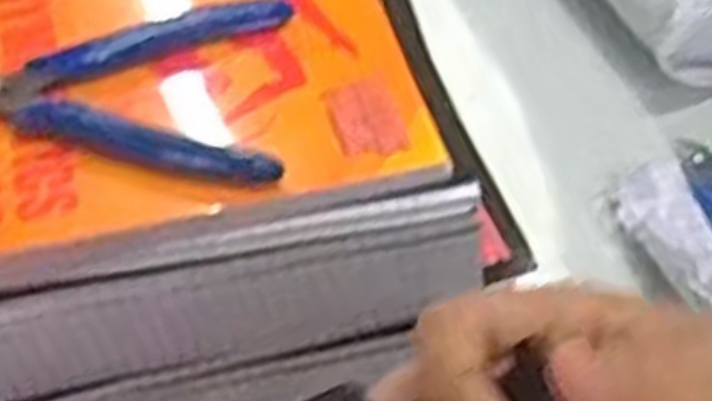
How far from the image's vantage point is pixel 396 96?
466 mm

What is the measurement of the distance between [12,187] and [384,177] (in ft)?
0.401

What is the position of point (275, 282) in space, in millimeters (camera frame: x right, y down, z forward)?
(-28, 28, 455)

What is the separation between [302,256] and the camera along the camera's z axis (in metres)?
0.451

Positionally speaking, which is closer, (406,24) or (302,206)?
(302,206)

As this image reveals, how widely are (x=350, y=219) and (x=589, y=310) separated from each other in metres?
0.117

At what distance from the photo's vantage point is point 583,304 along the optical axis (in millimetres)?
351

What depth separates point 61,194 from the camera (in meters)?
0.437

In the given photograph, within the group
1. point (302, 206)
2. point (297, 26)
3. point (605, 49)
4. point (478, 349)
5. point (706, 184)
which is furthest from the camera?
point (605, 49)

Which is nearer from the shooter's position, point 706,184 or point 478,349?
point 478,349

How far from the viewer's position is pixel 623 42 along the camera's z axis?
649mm

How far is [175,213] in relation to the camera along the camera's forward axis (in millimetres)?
434

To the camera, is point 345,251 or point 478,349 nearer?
point 478,349

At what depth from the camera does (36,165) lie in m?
0.446

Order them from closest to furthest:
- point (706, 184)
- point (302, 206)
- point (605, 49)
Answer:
1. point (302, 206)
2. point (706, 184)
3. point (605, 49)

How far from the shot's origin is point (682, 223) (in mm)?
576

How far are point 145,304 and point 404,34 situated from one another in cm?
14.4

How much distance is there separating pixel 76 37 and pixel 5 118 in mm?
46

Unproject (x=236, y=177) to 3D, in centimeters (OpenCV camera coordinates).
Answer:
(-3.9, -0.8, 43.7)

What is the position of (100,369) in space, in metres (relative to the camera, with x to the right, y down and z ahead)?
(-0.088, 0.058, 0.466)

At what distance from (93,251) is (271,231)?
0.058m

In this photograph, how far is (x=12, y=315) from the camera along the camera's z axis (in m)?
0.442
